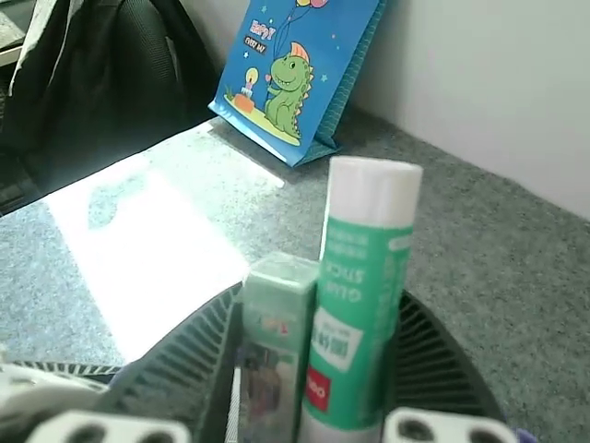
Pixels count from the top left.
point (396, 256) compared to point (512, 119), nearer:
Point (396, 256).
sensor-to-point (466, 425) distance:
2.9 in.
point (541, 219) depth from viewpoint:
16.7 in.
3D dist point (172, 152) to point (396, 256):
20.6 in.
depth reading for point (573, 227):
16.3 in.
